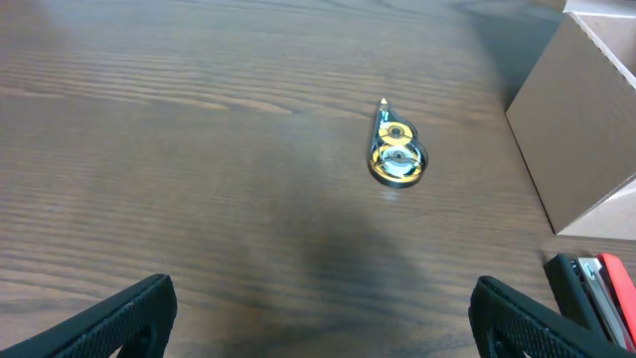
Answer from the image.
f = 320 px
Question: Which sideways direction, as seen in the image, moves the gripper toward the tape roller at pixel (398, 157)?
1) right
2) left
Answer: 1

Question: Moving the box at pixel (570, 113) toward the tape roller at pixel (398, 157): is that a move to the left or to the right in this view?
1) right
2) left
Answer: 2

